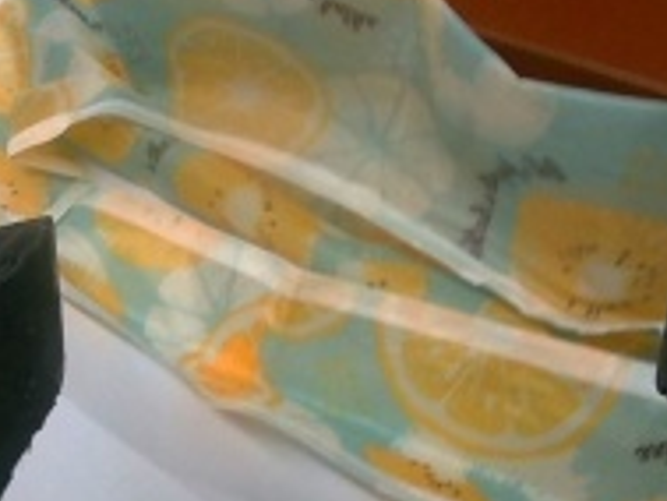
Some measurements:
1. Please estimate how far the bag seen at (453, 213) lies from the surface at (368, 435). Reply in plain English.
The segment joining the bag seen at (453, 213) and the surface at (368, 435) has a length of 5.8 cm.
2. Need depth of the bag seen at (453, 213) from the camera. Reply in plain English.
The depth of the bag seen at (453, 213) is 19.1 cm.
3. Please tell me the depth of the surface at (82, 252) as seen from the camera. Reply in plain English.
The depth of the surface at (82, 252) is 20.5 cm.
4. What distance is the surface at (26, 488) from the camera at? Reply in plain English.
The surface at (26, 488) sits 16.9 cm from the camera.
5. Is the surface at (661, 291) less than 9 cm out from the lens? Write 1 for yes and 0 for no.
0
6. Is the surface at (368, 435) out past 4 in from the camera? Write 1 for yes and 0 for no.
1
